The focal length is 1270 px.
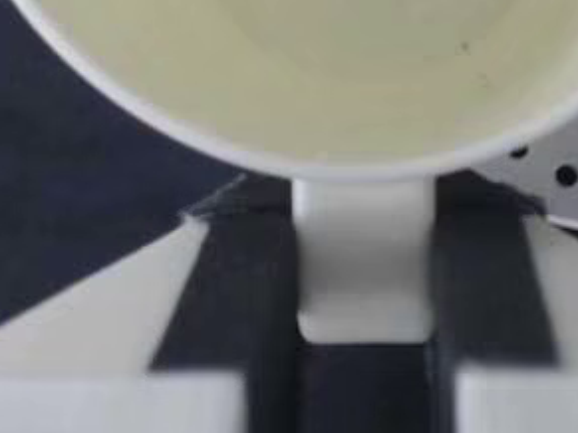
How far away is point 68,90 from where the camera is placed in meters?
0.25

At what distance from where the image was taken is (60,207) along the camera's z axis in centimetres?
25.0

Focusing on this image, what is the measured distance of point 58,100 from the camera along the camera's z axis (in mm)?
250

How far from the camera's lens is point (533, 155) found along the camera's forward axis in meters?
0.21

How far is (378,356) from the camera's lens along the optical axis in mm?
240

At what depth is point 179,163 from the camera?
247mm

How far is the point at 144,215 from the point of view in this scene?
24.7 centimetres

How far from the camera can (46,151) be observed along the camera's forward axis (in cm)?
25.0
